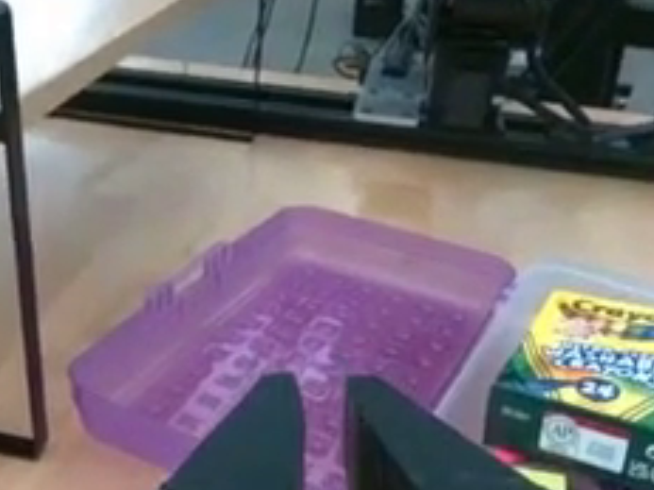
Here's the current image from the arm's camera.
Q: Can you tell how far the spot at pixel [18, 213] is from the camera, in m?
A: 0.301 m
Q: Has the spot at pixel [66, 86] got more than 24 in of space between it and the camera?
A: No
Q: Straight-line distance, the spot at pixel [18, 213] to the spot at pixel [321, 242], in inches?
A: 9.1 in
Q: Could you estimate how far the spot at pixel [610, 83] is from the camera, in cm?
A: 91.4 cm
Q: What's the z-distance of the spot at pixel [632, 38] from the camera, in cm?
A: 98.1 cm
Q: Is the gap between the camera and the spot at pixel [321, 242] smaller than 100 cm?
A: Yes
